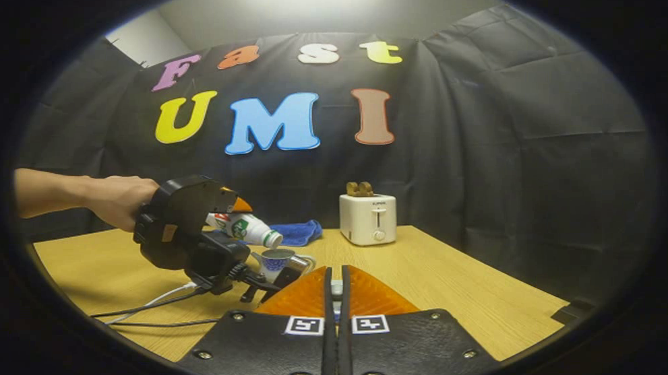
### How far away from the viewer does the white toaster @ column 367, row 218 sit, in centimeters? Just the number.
53.2

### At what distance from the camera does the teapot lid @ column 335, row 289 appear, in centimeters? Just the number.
10.6

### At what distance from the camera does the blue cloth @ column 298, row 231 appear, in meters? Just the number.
0.618

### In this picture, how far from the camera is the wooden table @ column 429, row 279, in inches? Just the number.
12.1

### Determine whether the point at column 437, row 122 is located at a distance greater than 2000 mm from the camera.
no

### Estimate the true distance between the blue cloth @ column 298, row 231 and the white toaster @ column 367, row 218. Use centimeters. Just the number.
22.0

